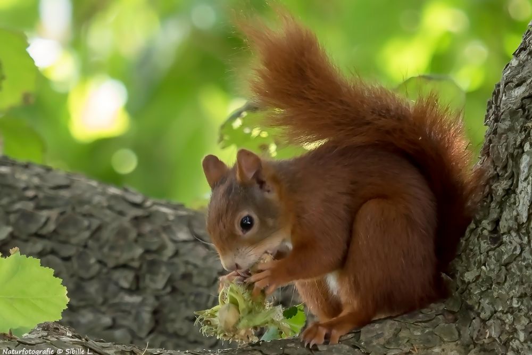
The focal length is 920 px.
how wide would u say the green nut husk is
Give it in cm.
approximately 4.8cm
